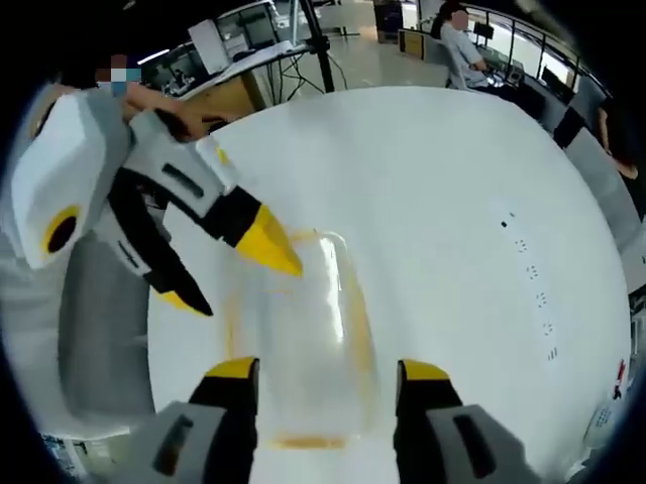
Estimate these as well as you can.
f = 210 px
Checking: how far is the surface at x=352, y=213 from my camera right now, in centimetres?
approx. 26.6 centimetres
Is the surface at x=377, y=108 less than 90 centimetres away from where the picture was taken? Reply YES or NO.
YES
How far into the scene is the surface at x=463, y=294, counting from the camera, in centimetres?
approx. 20.0 centimetres
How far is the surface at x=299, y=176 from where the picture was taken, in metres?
approx. 0.310 metres
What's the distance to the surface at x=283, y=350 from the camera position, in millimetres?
approx. 211 millimetres
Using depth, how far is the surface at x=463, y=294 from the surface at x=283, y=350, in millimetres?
approx. 211 millimetres
